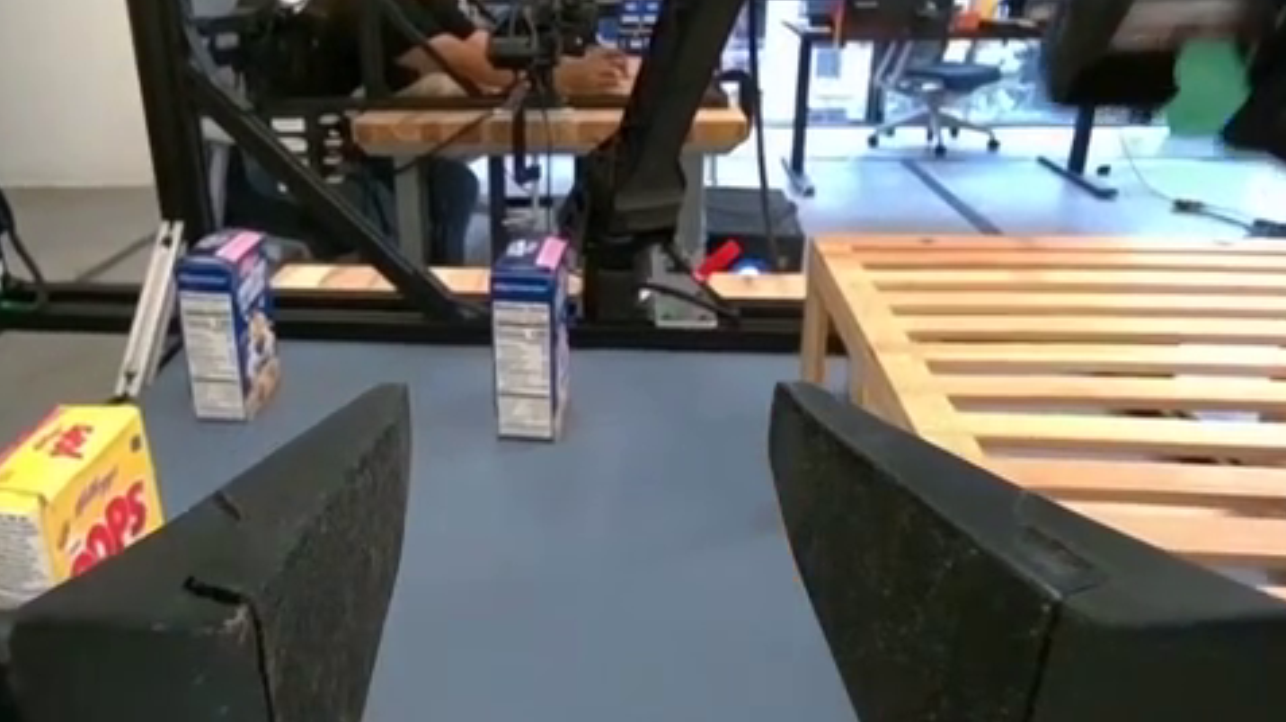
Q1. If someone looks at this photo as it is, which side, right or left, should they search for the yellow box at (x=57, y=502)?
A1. left

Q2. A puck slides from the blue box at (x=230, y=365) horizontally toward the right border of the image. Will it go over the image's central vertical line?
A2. yes

